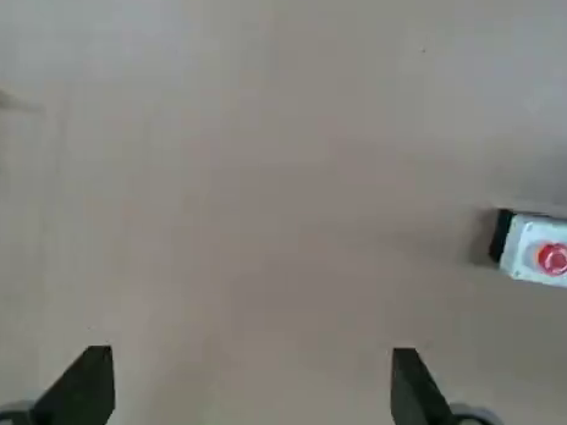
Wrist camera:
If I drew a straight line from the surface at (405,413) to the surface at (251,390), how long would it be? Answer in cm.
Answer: About 59.3 cm apart.
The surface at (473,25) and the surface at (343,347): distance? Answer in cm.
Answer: Somewhere around 44.5 cm.
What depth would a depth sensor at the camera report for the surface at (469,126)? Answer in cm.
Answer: 58.2 cm or so.
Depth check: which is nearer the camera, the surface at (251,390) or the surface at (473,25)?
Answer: The nearer one is the surface at (473,25).
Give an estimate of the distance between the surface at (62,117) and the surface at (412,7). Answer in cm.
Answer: roughly 43.9 cm
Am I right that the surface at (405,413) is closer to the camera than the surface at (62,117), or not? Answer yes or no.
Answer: yes
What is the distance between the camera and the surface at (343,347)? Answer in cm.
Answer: Roughly 66.1 cm.
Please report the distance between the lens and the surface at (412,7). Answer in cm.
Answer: I'd estimate 54.4 cm.
